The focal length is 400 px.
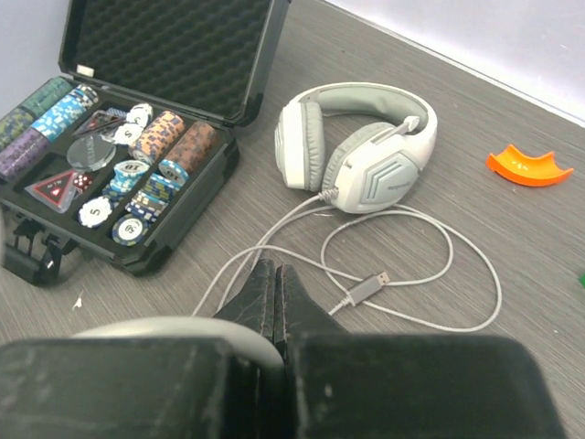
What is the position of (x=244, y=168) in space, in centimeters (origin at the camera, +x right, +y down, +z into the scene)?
(-6.3, -6.7, 52.1)

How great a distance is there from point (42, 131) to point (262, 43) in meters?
0.304

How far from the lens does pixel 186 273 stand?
44.0 centimetres

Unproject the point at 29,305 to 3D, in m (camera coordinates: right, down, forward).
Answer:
(-0.297, 0.097, 0.435)

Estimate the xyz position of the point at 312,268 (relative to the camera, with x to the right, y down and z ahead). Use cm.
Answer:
(2.1, 5.3, 43.0)

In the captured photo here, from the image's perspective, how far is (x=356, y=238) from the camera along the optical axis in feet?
1.467

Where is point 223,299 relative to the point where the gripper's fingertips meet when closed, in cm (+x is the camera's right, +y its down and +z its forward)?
(-6.6, 6.4, 26.4)

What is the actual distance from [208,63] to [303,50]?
0.200m

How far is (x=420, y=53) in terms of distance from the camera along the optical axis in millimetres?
622

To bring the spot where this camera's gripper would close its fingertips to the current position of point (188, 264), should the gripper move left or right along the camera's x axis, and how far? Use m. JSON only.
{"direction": "left", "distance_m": 0.111}

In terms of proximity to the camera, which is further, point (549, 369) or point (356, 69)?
point (356, 69)

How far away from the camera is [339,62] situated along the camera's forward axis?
0.627 m

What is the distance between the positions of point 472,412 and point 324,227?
42.8cm

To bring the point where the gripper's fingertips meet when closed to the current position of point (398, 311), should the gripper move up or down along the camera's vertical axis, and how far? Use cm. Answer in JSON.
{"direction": "down", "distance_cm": 7.2}

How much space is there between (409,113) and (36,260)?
47.5cm

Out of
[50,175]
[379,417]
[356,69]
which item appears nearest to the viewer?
[379,417]

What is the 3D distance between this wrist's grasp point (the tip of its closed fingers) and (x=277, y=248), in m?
0.286

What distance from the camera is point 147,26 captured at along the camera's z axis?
0.554 meters

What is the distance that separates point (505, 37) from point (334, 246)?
0.384 metres

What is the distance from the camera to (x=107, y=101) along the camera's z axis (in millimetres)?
546

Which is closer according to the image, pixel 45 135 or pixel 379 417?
pixel 379 417

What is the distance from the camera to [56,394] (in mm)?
31

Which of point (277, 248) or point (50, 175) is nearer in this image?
point (277, 248)

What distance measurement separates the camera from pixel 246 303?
10.1 cm

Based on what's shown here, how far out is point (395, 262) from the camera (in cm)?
42.6

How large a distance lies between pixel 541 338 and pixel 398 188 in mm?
194

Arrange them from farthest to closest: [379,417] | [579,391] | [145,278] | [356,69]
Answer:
[356,69], [145,278], [579,391], [379,417]
